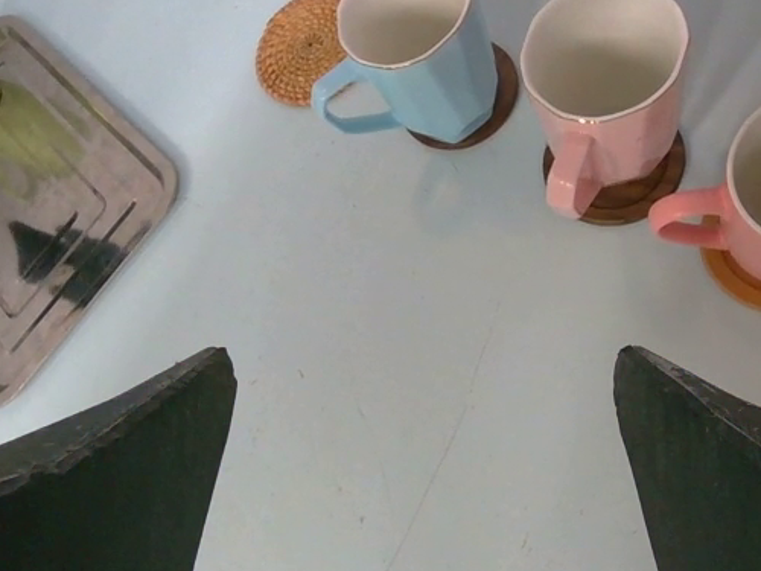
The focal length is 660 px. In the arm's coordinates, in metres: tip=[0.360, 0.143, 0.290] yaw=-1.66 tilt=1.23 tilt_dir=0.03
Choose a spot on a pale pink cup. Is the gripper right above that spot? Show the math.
Pale pink cup: at (606, 44)
Where the gripper would land: (563, 448)
Gap right in the image ≈ 0.048 m
Gap up in the image ≈ 0.210 m
Image right, in the arm's axes = (cos(yaw), sin(yaw)) = (cos(-1.66), sin(-1.66)) = (-0.089, -0.996)
Image up, in the arm's axes = (-sin(yaw), cos(yaw)) = (0.996, -0.089)
Move = gap right · image right + gap up · image up = 0.048 · (-0.089, -0.996) + 0.210 · (0.996, -0.089) = (0.205, -0.066) m
Target = tip + move = (0.360, 0.143) + (0.205, -0.066) = (0.565, 0.077) m
Distance to move = √(0.205² + (-0.066)²) = 0.215 m
Lined up (within 0.02 m)? 0.215 ≥ 0.02, so no
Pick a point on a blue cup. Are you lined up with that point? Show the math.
Blue cup: at (413, 29)
Where the gripper would land: (563, 448)
Gap right in the image ≈ -0.067 m
Gap up in the image ≈ 0.252 m
Image right, in the arm's axes = (cos(yaw), sin(yaw)) = (cos(-1.66), sin(-1.66)) = (-0.089, -0.996)
Image up, in the arm's axes = (-sin(yaw), cos(yaw)) = (0.996, -0.089)
Move = gap right · image right + gap up · image up = -0.067 · (-0.089, -0.996) + 0.252 · (0.996, -0.089) = (0.257, 0.044) m
Target = tip + move = (0.360, 0.143) + (0.257, 0.044) = (0.617, 0.187) m
Distance to move = √(0.257² + 0.044²) = 0.261 m
Lined up (within 0.02 m)? 0.261 ≥ 0.02, so no
